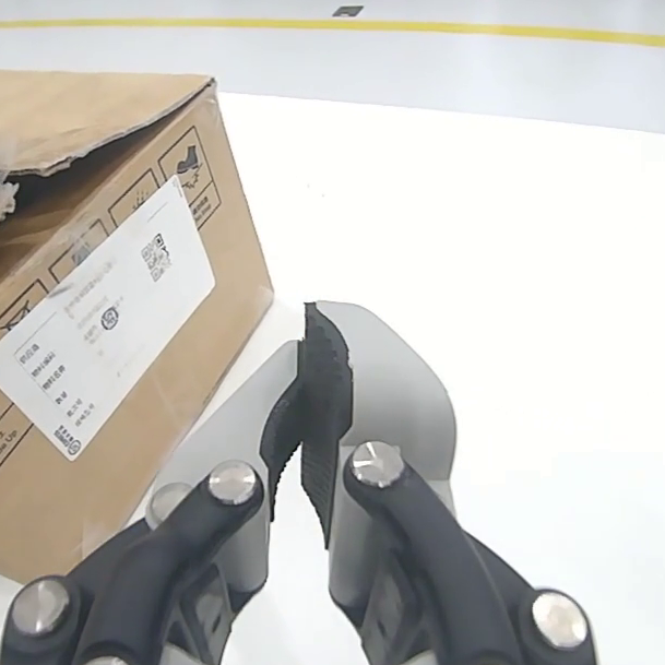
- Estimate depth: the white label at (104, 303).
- Approx. 24.4 cm
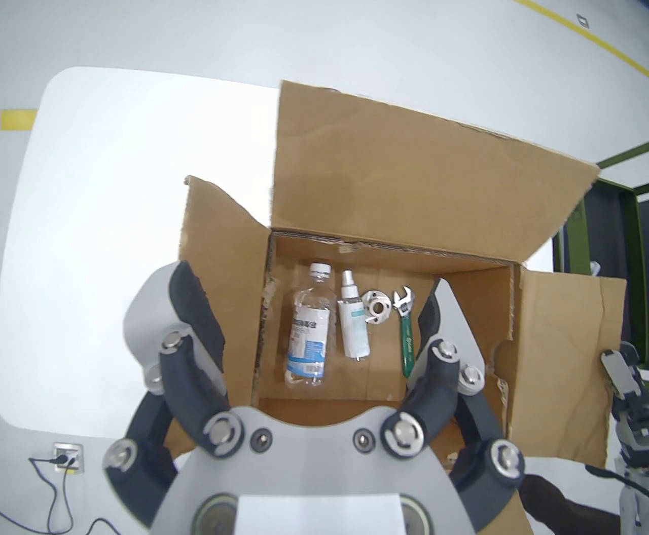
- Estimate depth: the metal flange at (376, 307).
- Approx. 40.9 cm
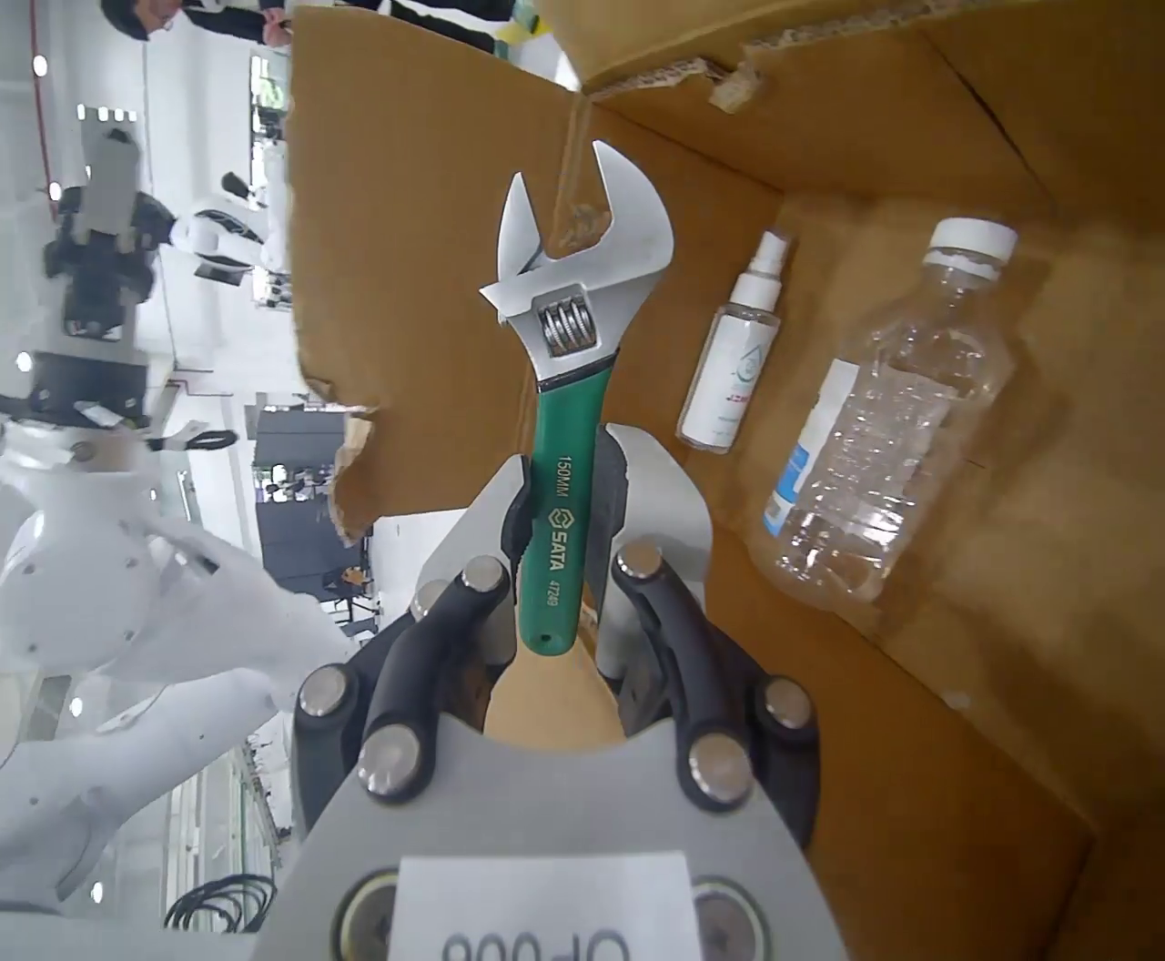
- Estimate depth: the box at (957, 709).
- Approx. 19.7 cm
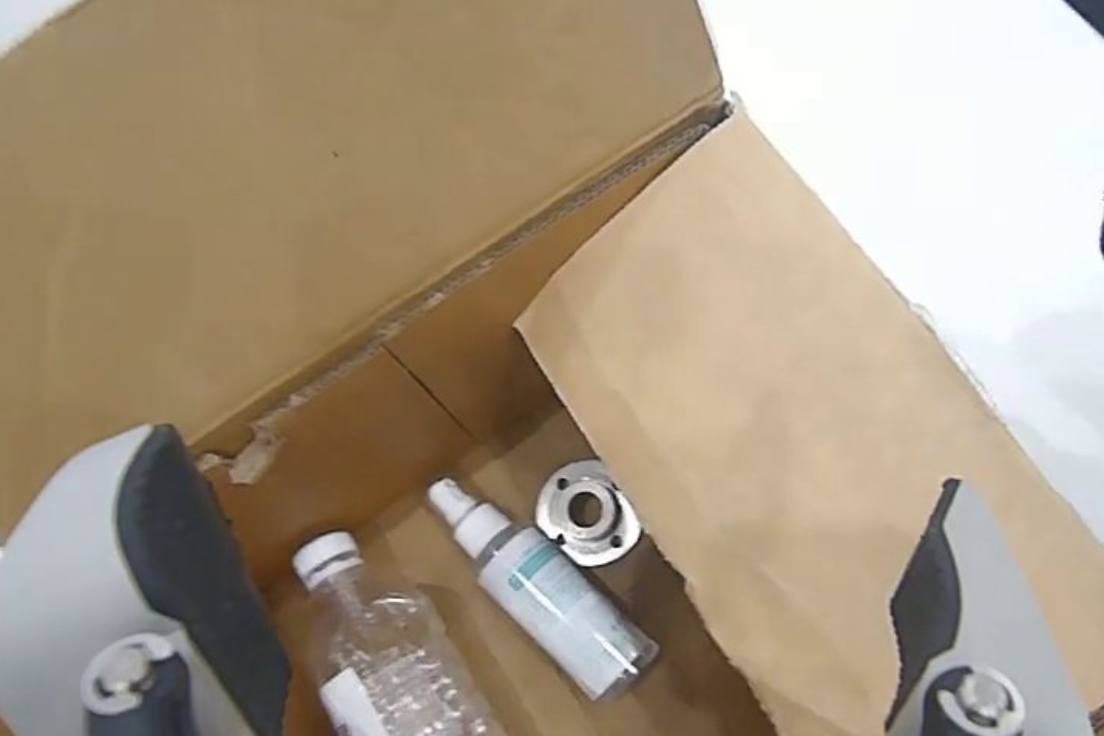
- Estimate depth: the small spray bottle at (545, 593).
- Approx. 35.6 cm
